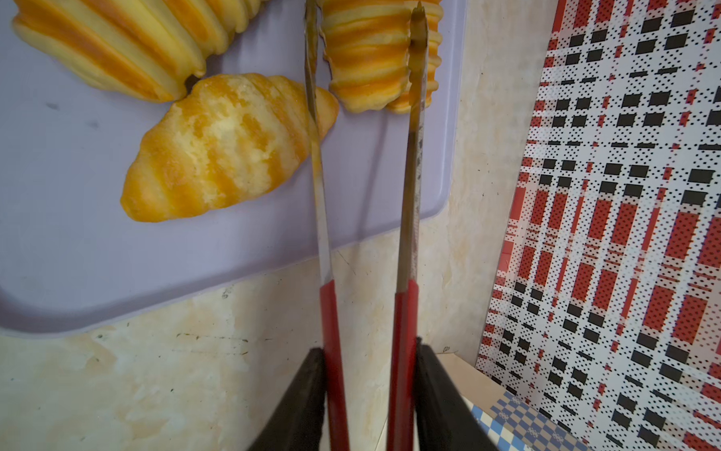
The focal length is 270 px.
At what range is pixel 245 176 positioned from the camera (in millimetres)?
155

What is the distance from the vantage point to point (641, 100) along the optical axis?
0.43 metres

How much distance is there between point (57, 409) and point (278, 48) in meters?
0.25

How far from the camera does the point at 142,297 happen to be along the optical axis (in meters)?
0.17

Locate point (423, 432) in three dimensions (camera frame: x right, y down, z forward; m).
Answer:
(0.015, 0.046, 0.064)

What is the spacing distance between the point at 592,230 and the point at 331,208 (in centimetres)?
51.7

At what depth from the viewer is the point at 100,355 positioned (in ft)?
0.56

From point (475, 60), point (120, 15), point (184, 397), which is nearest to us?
point (120, 15)

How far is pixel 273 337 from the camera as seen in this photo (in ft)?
0.80

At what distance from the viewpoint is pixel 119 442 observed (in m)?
0.19

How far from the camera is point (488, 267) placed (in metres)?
0.52

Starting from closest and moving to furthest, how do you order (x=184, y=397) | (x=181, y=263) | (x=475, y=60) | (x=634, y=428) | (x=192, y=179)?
(x=192, y=179) < (x=181, y=263) < (x=184, y=397) < (x=475, y=60) < (x=634, y=428)

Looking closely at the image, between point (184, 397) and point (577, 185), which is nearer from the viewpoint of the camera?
point (184, 397)

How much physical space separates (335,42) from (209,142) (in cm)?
10.8

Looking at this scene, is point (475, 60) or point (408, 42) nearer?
point (408, 42)

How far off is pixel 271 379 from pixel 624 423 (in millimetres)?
602

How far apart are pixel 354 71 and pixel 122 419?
10.56 inches

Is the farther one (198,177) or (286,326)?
(286,326)

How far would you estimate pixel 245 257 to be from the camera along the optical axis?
0.682 feet

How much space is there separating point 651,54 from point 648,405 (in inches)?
21.32

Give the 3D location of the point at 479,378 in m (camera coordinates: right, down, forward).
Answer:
(0.192, 0.230, 0.433)

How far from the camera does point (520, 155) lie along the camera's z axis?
0.50 m

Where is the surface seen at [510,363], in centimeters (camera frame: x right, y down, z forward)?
(33.9, 29.1, 60.2)
